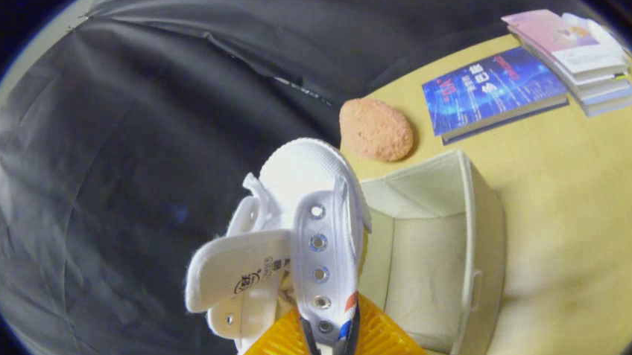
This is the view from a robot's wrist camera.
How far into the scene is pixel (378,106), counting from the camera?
About 461 millimetres.
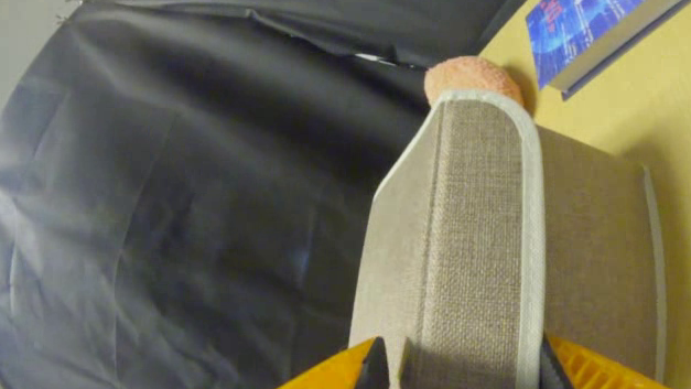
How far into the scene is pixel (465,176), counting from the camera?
About 142 millimetres.
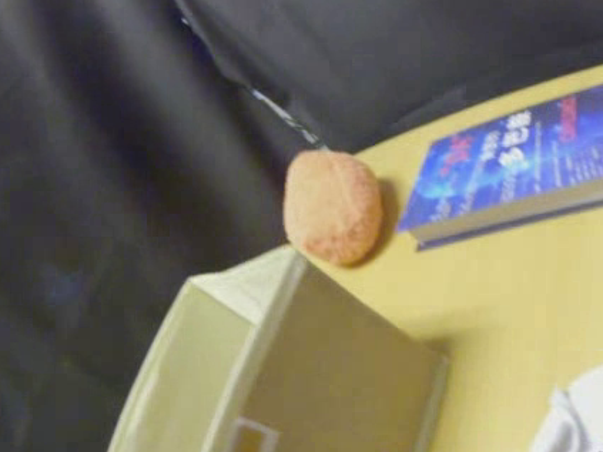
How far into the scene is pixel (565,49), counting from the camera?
About 593 millimetres.
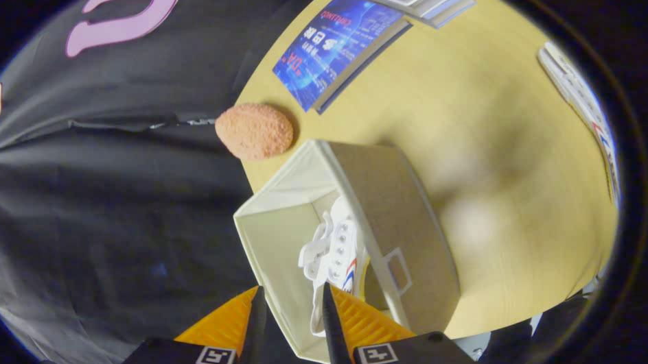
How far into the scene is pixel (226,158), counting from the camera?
About 751 millimetres.
